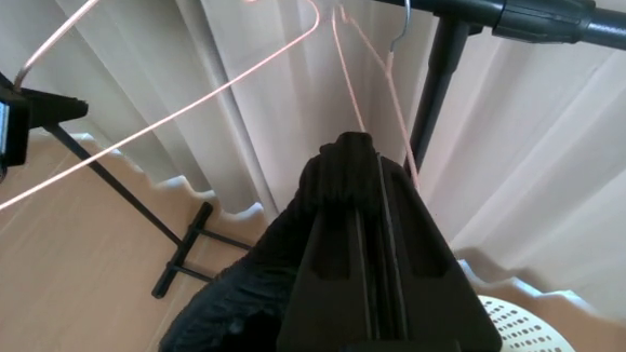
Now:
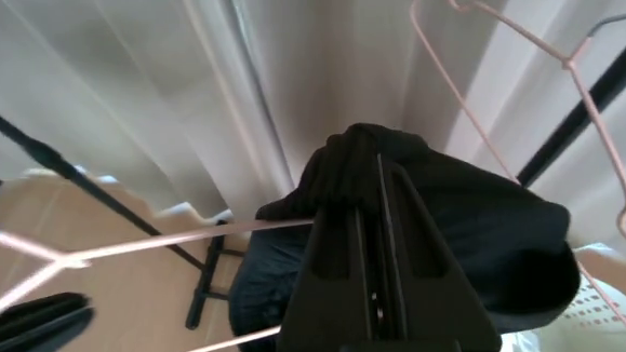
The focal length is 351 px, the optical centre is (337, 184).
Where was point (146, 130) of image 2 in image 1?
[134, 102]
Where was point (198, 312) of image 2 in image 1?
[167, 283]
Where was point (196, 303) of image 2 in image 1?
[166, 275]
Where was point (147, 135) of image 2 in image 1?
[135, 107]
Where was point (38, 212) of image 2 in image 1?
[48, 166]
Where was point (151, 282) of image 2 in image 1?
[132, 248]
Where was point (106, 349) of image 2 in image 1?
[77, 301]
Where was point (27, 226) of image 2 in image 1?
[36, 177]
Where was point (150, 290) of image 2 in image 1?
[129, 255]
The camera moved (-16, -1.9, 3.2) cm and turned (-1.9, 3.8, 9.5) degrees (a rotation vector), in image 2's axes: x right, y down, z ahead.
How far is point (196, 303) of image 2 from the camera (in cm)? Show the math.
Match in image 1: (166, 275)
Lens distortion: small
Corrected for the turn = (166, 275) rotated by (1.9, -3.8, -9.5) degrees = (155, 295)
Shift in x = 155 - 196 = -41 px
Pixels from centre = 155 - 337 = -182 px
Depth = (focal length * move right - pixels from centre * move ahead) / shift = (351 * (-16) - (-182) * 3.2) / (-41) = (-5616 - (-582.4)) / (-41) = -5033.6 / (-41) = 122.8 cm
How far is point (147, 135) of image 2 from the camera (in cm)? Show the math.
Match in image 1: (135, 107)
Lens distortion: small
Corrected for the turn = (135, 107) rotated by (1.9, -3.8, -9.5) degrees = (90, 129)
Shift in x = 90 - 147 = -57 px
Pixels from centre = 90 - 337 = -247 px
Depth = (focal length * move right - pixels from centre * move ahead) / shift = (351 * (-16) - (-247) * 3.2) / (-57) = (-5616 - (-790.4)) / (-57) = -4825.6 / (-57) = 84.7 cm
